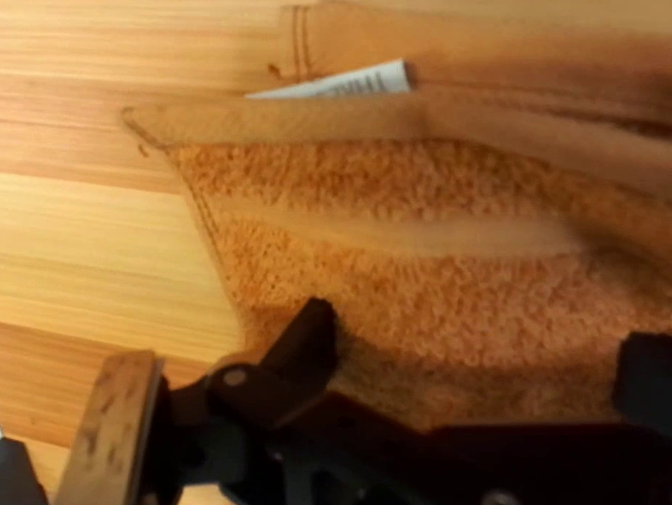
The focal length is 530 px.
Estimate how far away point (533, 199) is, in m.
0.129
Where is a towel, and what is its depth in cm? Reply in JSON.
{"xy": [508, 233], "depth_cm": 13.3}
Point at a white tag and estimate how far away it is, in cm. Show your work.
Position in the image: (381, 78)
Endpoints: (270, 98), (406, 75)
Size in pixels = sqrt((406 - 270)**2 + (98 - 75)**2) = 138 px
Physical size ~ 3.5 cm
Distance from the camera = focal length * physical size / size in pixels = 530 * 3.5 / 138 = 13.4 cm
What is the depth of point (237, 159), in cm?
14.3
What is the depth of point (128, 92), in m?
0.147
